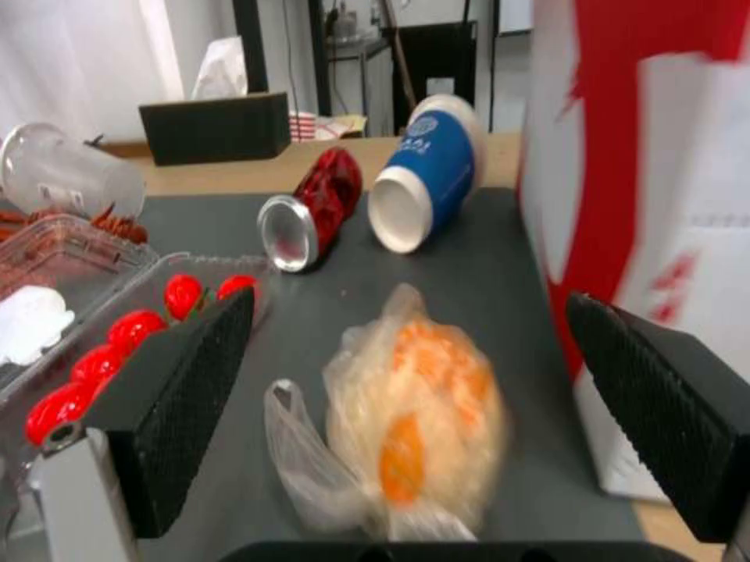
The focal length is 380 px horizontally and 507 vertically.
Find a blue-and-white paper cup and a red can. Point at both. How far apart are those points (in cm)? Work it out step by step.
Blue-and-white paper cup: pixel (426, 180), depth ≈ 32.9 cm
Red can: pixel (313, 207), depth ≈ 32.0 cm
Offset in the image plane ≈ 9.9 cm
Depth offset = 32.9 - 32.0 = 0.9 cm
Straight-line distance = √(offset in the image plane² + depth offset²) = √(9.9² + 0.9²) = 9.9 cm
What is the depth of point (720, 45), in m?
0.102
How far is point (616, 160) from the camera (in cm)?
15.0
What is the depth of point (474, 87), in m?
2.476
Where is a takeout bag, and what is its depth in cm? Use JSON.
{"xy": [665, 194], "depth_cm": 12.3}
